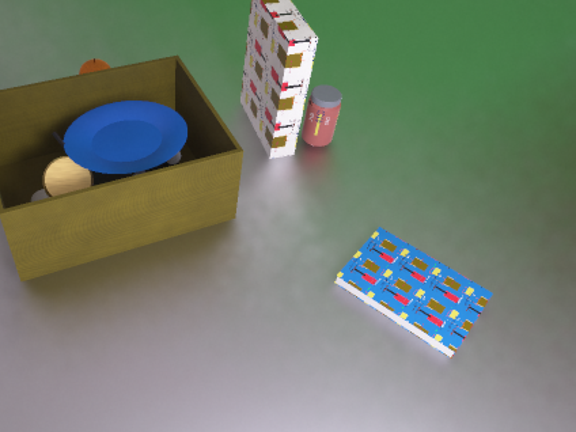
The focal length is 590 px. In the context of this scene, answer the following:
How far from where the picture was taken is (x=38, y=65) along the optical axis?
1.35 metres

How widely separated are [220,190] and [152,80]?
11.63 inches

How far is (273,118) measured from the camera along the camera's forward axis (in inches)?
46.34

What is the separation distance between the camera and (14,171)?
1.11 metres

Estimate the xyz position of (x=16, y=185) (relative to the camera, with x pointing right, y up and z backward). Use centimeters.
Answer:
(-52.1, 6.0, -108.4)

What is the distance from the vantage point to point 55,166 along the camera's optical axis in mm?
967

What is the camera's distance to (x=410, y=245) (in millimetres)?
1108

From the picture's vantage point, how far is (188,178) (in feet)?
3.19

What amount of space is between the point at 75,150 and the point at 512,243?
827mm

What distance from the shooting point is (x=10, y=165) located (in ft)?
3.67

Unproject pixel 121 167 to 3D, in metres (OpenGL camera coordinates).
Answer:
(-0.281, 0.082, -0.972)

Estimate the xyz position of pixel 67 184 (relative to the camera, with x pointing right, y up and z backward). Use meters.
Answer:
(-0.376, 0.055, -0.970)

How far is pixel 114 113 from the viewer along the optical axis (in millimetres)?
1089

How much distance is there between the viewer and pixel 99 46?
1430 mm
